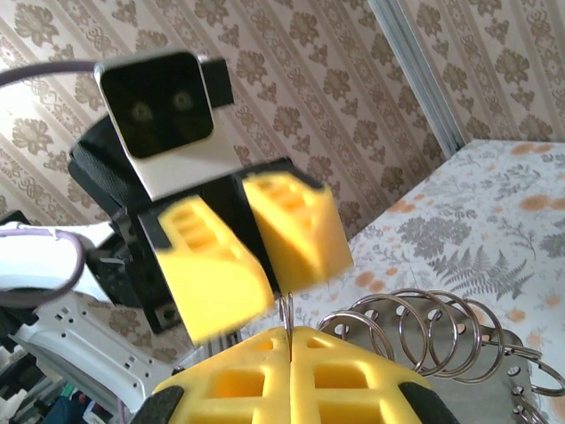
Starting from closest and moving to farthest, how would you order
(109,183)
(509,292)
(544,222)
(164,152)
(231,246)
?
(231,246) < (164,152) < (109,183) < (509,292) < (544,222)

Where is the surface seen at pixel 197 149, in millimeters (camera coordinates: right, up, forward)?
(-41, 31, 171)

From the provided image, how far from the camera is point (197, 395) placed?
0.061 metres

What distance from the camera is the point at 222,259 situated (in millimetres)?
100

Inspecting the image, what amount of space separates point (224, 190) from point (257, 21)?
66.1 cm

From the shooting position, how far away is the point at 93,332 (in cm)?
44.4

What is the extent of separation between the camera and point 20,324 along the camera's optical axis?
15.79 inches

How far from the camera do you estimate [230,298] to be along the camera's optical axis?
100 mm

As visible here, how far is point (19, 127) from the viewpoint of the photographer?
2.133ft

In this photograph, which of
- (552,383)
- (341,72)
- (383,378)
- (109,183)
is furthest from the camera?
(341,72)

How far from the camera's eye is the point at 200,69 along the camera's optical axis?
158 mm

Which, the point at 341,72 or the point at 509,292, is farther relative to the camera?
the point at 341,72

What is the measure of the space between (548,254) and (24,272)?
2.034ft

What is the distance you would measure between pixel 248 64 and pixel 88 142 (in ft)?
1.896

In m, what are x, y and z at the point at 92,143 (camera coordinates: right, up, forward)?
(-0.118, 0.042, 0.215)

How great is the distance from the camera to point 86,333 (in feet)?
1.437

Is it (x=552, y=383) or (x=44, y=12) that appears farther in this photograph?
(x=44, y=12)

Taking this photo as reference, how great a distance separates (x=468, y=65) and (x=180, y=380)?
0.816 m

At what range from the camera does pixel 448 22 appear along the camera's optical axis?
66.9 cm

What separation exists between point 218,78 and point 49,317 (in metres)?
0.406

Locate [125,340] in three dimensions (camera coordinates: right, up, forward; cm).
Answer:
(-21.2, -17.4, 46.9)

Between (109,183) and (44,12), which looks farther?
(44,12)

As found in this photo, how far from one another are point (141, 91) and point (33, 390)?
142.5 cm
